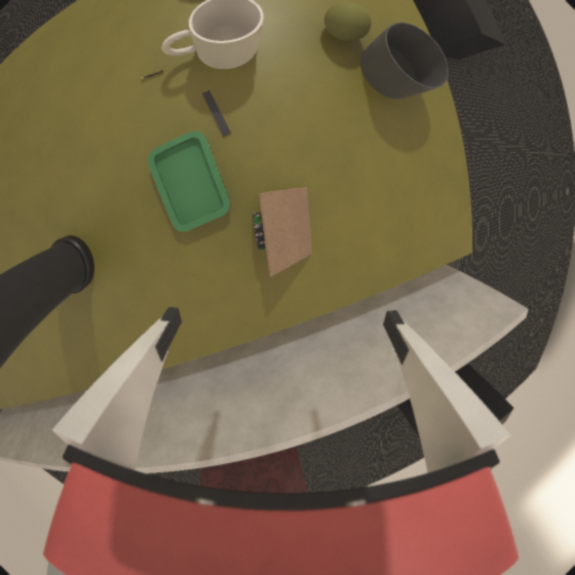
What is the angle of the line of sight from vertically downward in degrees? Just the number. 25
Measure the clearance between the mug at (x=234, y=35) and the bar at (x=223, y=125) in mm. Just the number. 37
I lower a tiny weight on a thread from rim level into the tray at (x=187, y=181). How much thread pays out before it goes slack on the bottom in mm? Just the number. 9
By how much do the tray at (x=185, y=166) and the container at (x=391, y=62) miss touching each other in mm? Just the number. 249
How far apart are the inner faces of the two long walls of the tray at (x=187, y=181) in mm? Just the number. 64
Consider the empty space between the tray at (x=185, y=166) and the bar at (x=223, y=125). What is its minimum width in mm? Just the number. 21
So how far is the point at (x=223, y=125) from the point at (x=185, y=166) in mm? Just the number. 72
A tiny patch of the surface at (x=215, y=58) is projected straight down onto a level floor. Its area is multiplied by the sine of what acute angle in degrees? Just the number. 1
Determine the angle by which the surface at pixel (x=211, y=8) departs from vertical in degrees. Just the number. 0
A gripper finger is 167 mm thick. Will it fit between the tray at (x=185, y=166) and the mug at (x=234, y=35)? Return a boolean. False
